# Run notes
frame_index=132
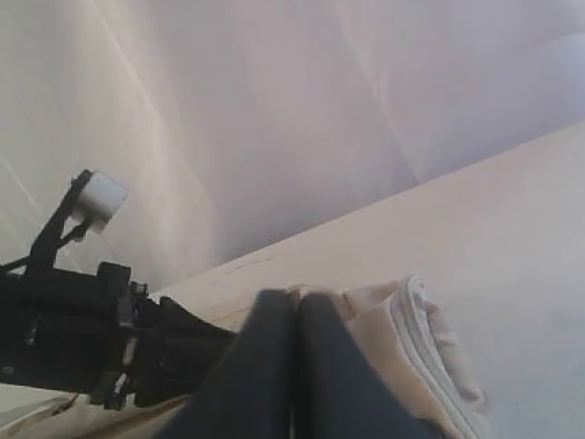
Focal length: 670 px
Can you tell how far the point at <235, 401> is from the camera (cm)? Roughly 8.3 centimeters
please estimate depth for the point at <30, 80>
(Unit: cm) Roughly 64.7 centimeters
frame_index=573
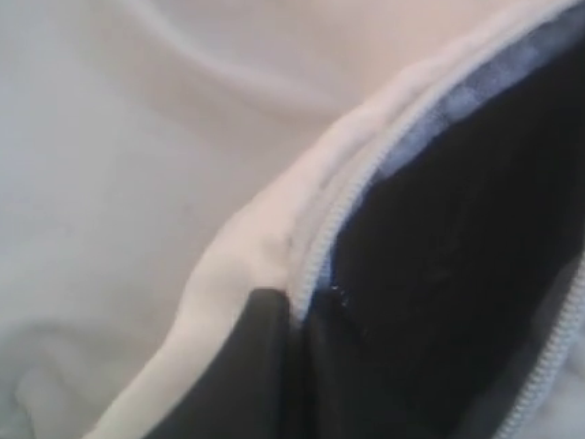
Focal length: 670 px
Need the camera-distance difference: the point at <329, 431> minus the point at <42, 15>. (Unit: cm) Roughly -21.1 centimeters
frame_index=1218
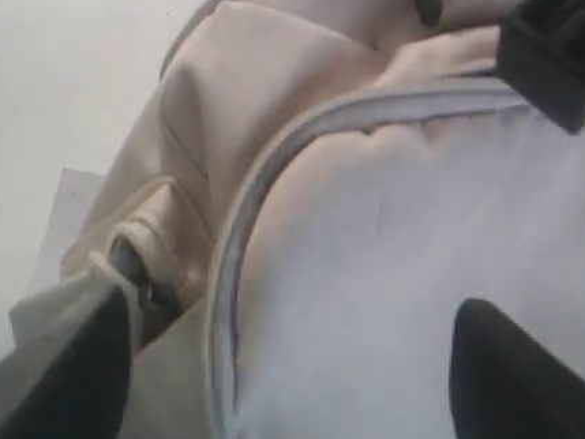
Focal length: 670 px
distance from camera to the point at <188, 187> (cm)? Roughly 18.6 centimeters
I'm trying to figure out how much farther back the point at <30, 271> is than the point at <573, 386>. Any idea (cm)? Roughly 21.9 centimeters
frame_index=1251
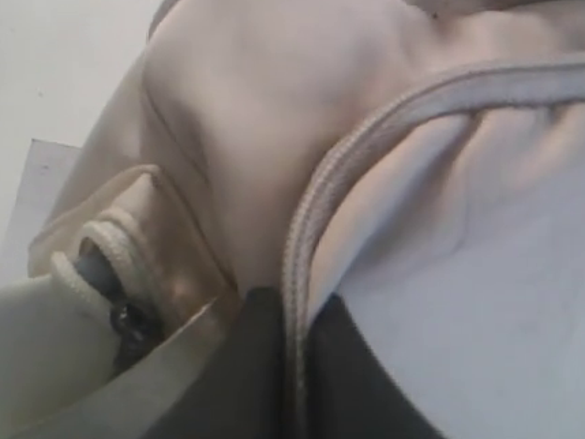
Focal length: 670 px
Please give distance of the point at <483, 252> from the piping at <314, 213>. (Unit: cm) Roughly 5.3 centimeters
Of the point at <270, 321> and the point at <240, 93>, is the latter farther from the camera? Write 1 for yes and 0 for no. 1
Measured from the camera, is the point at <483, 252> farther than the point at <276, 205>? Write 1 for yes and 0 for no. 1
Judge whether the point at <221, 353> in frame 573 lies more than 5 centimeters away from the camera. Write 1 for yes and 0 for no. 1
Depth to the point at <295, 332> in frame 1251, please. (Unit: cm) Roughly 10.8 centimeters
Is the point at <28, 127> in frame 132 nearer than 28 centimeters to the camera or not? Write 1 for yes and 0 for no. 0
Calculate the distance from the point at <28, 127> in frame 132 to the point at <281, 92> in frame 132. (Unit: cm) Roughly 25.4 centimeters
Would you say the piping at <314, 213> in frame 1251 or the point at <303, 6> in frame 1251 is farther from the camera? The point at <303, 6> in frame 1251
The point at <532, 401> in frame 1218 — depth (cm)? Roughly 8.9 centimeters
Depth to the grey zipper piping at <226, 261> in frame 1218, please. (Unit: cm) Roughly 16.0 centimeters
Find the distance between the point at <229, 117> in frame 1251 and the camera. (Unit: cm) Roughly 13.6 centimeters
